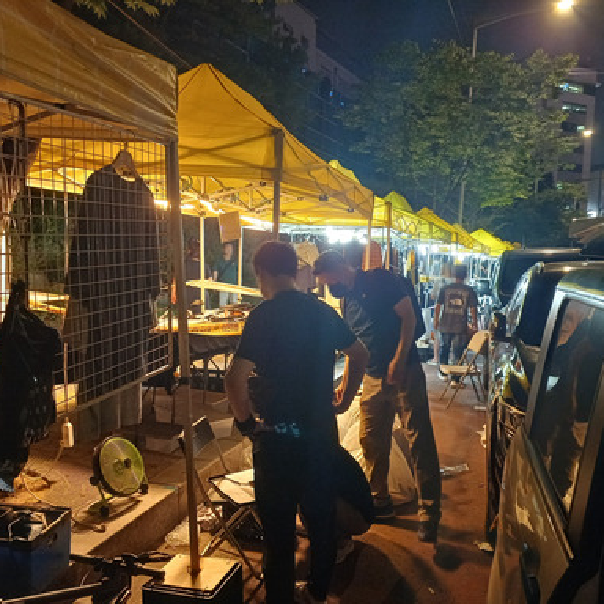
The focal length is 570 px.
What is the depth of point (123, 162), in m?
2.98
